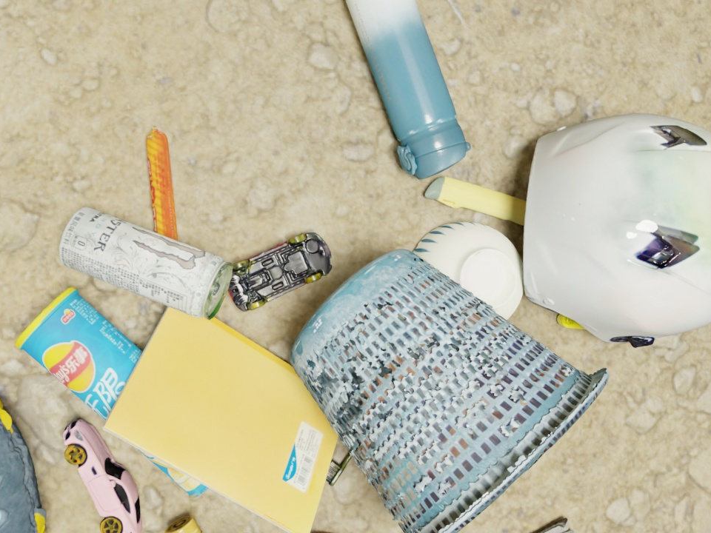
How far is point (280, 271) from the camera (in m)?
0.643
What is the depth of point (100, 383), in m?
0.579
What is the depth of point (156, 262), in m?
0.578
